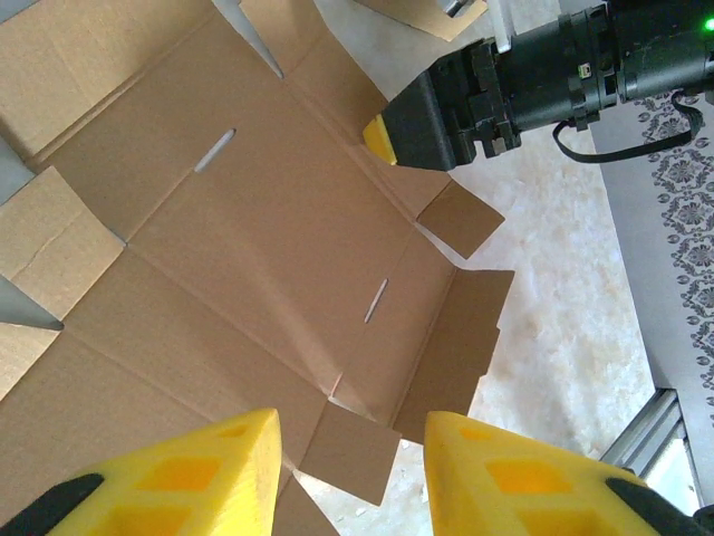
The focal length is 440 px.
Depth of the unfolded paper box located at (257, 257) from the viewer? Close to 26.3 cm.
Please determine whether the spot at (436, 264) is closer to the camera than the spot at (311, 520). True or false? False.
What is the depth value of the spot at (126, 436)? About 20.7 cm.
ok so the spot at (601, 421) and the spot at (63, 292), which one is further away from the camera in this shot The spot at (601, 421) is further.
